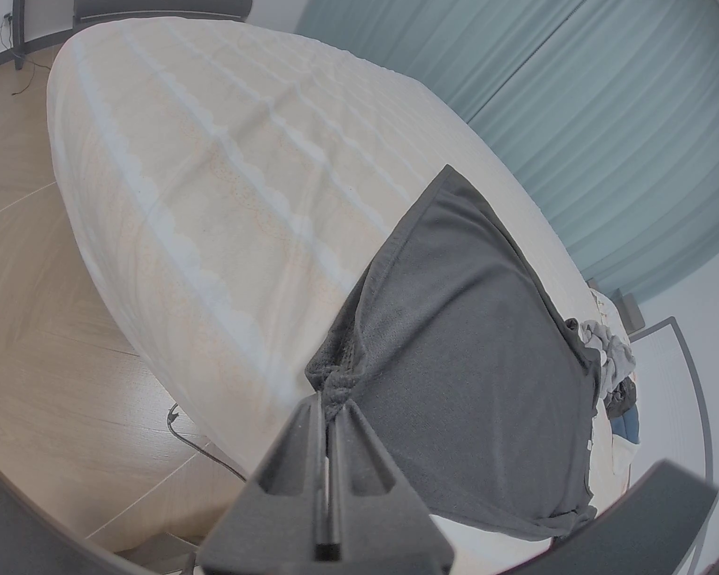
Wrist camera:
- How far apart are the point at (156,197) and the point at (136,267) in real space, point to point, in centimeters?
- 4.6 centimeters.
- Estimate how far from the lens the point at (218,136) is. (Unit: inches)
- 6.0 inches.
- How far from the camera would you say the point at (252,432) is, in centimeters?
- 11.2 centimeters.
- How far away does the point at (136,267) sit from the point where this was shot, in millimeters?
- 105 millimeters.
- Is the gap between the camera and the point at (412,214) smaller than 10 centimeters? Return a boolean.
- False
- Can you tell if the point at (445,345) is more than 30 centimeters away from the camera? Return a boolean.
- False
